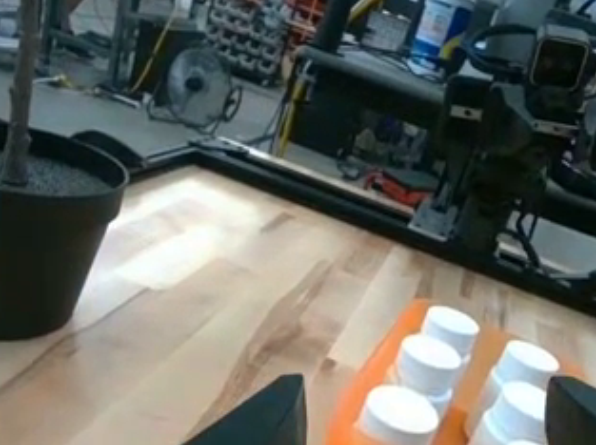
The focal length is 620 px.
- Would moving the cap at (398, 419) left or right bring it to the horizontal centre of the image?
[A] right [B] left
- B
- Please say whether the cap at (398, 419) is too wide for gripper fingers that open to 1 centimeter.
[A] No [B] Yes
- B
